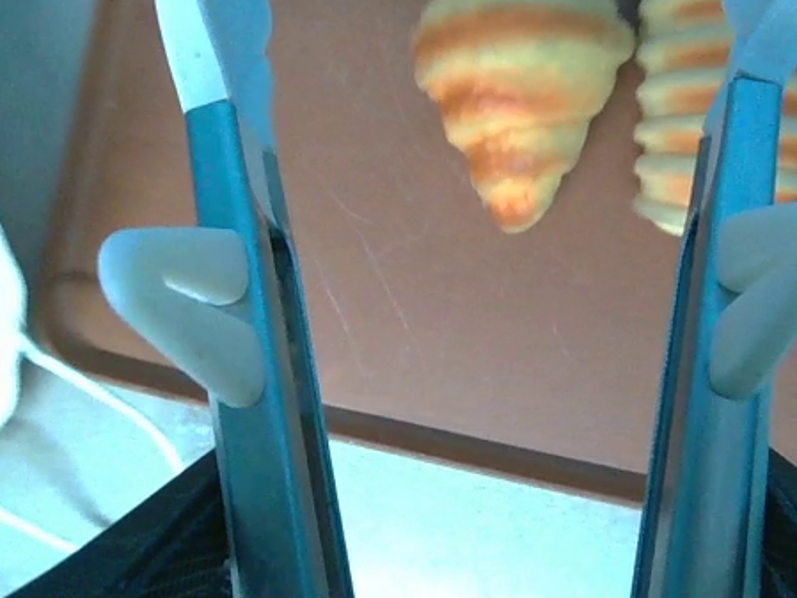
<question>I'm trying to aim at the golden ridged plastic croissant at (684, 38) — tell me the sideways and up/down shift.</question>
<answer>2.7 inches right, then 0.7 inches up.</answer>
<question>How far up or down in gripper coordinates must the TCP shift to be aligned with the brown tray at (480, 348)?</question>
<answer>4.0 inches down.</answer>
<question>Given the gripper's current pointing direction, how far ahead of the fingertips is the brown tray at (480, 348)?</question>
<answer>Approx. 6.2 inches.</answer>
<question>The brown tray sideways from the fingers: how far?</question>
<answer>0.1 inches left.</answer>
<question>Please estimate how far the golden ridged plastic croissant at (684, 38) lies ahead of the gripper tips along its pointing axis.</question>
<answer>Approx. 7.0 inches.</answer>
